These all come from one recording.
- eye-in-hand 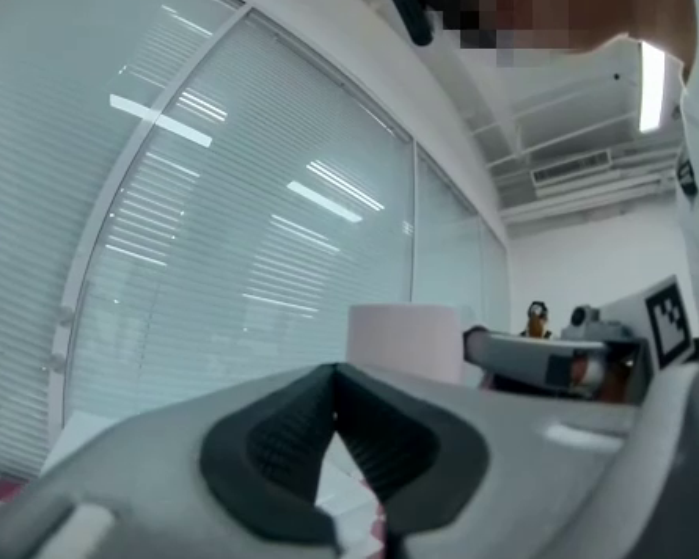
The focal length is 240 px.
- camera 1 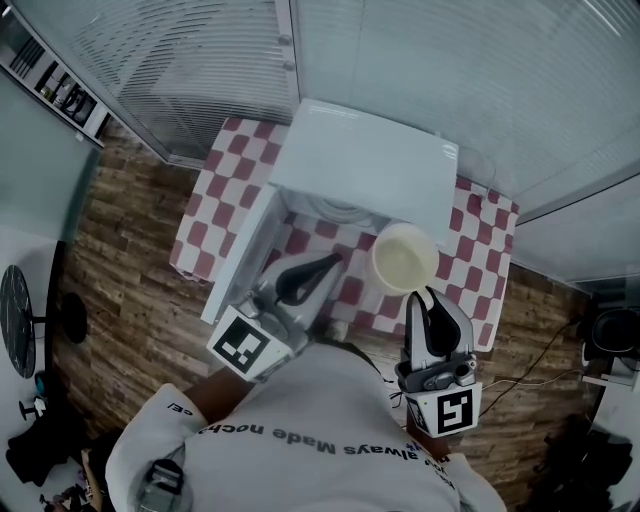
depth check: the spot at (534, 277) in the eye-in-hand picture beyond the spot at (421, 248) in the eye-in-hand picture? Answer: yes
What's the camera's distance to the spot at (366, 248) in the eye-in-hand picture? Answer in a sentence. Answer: The spot at (366, 248) in the eye-in-hand picture appears at a camera distance of 3.1 ft.
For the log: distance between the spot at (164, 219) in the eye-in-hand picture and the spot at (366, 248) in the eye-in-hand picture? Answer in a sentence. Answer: The distance separating the spot at (164, 219) in the eye-in-hand picture and the spot at (366, 248) in the eye-in-hand picture is roughly 2.4 ft.
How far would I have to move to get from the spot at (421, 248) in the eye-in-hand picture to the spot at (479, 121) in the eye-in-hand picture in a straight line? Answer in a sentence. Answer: Measured in 3D, the distance from the spot at (421, 248) in the eye-in-hand picture to the spot at (479, 121) in the eye-in-hand picture is 7.4 ft.
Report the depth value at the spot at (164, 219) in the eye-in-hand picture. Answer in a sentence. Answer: Along the camera's viewing axis, the spot at (164, 219) in the eye-in-hand picture is 1.5 ft out.
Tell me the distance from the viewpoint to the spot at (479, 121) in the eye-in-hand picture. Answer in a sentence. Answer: The distance from the camera to the spot at (479, 121) in the eye-in-hand picture is 7.5 ft.
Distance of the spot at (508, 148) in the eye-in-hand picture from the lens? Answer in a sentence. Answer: From the lens, the spot at (508, 148) in the eye-in-hand picture is about 8.1 ft away.
